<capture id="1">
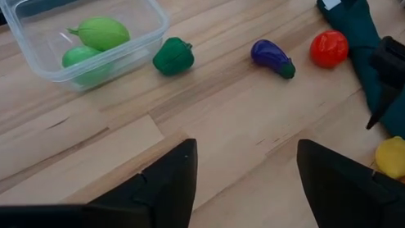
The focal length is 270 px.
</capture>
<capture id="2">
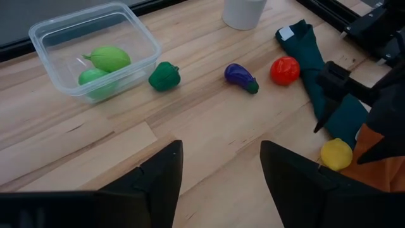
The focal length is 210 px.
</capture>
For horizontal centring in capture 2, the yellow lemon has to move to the left.
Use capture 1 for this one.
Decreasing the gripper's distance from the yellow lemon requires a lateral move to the right.
